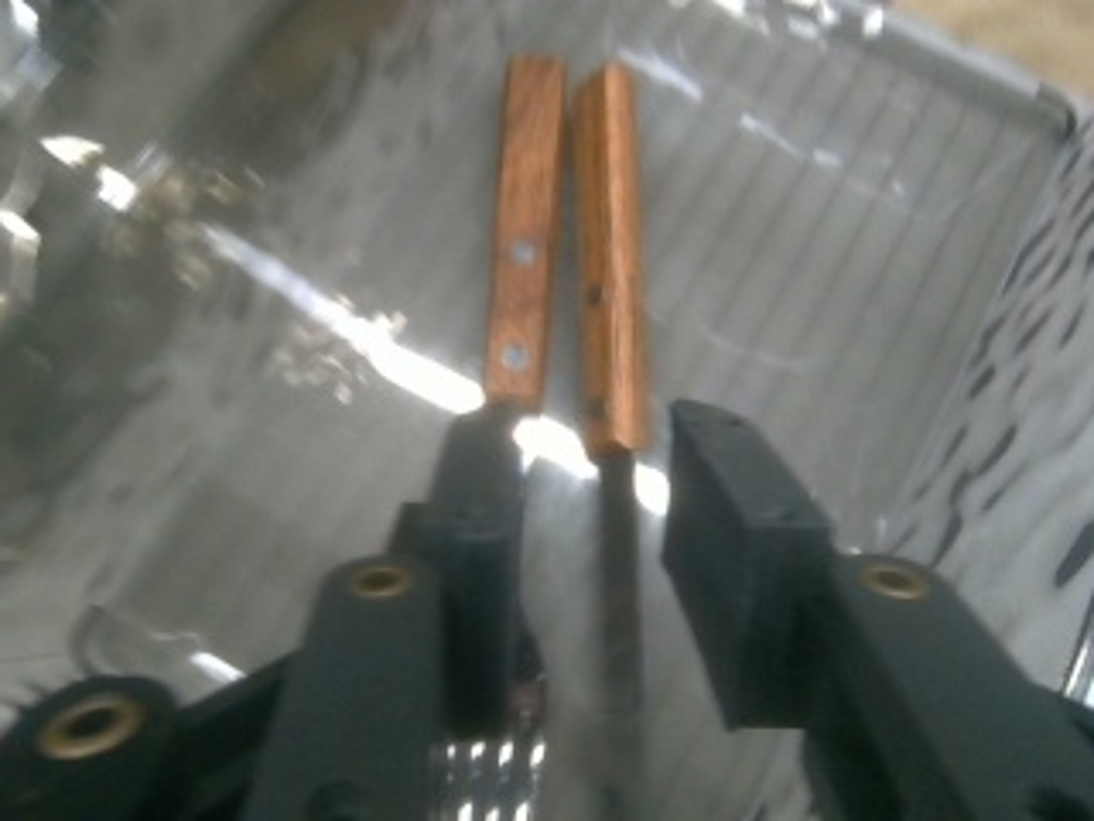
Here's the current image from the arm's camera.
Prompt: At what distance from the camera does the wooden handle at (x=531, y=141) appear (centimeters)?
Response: 18.5

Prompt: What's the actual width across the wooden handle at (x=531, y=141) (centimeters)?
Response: 1.4

